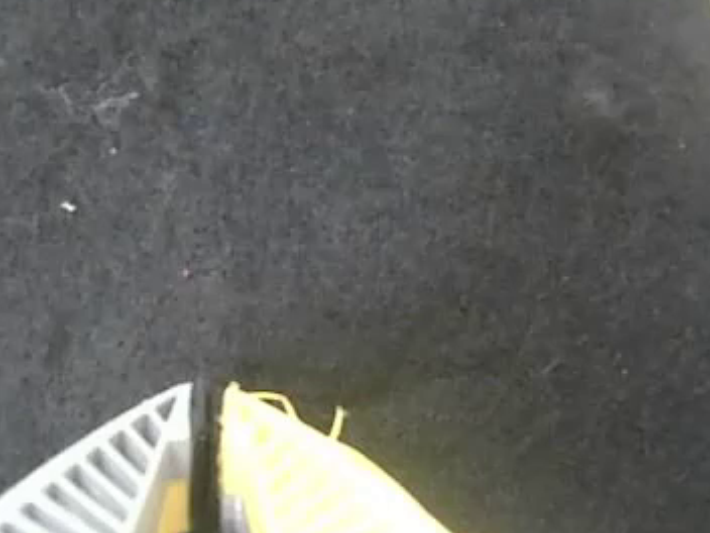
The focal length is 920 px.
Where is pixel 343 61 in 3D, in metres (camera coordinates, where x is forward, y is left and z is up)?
(0.149, 0.002, 0.033)

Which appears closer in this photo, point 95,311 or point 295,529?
point 295,529

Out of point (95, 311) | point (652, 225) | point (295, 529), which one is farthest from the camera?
point (652, 225)

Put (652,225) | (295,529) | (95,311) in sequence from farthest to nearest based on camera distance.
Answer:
1. (652,225)
2. (95,311)
3. (295,529)

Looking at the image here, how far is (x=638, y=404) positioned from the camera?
15.1cm

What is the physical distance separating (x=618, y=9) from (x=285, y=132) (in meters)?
0.059

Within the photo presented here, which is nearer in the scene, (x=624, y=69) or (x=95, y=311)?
(x=95, y=311)

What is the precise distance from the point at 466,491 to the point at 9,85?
0.094 meters

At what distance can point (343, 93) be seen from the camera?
148 mm

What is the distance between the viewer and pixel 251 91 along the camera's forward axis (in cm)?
14.6

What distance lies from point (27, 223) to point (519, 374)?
0.079 m

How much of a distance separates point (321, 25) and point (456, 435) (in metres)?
0.069

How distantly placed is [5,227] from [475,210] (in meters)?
0.073

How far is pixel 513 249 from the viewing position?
151 millimetres

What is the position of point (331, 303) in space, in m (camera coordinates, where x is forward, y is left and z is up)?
(0.140, 0.004, -0.006)

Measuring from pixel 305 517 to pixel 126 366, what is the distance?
1.45 inches

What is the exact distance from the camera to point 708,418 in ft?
0.501

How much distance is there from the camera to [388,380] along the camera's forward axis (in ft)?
0.474

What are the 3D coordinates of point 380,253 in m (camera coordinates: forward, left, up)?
(0.147, -0.004, 0.002)

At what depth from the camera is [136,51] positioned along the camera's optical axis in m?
0.145

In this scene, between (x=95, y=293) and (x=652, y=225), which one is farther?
(x=652, y=225)

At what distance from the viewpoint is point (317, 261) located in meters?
0.141

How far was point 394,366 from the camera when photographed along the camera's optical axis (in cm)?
14.6
